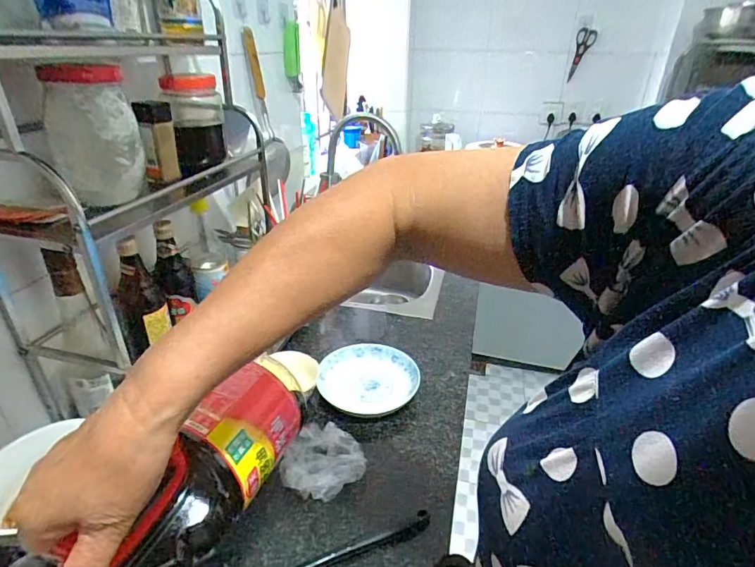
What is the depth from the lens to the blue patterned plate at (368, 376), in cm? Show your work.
Opposite edges: (316, 380), (420, 380)
Actual size parallel to the image plane ≈ 18.3 cm
Size in pixels = 420 - 316 = 104 px
Focal length ≈ 440 px
Depth = focal length · actual size / size in pixels = 440 · 18.3 / 104 = 77.4 cm
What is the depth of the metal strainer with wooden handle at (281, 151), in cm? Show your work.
Opposite edges: (248, 26), (279, 192)
Actual size parallel to the image plane ≈ 40.2 cm
Size in pixels = √((279 - 248)² + (192 - 26)²) = 169 px
Depth = focal length · actual size / size in pixels = 440 · 40.2 / 169 = 104.7 cm
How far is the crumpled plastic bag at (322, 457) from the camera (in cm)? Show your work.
Opposite edges: (346, 431), (302, 497)
Actual size parallel to the image plane ≈ 11.0 cm
Size in pixels = √((346 - 302)² + (497 - 431)²) = 79 px
Depth = focal length · actual size / size in pixels = 440 · 11.0 / 79 = 61.3 cm
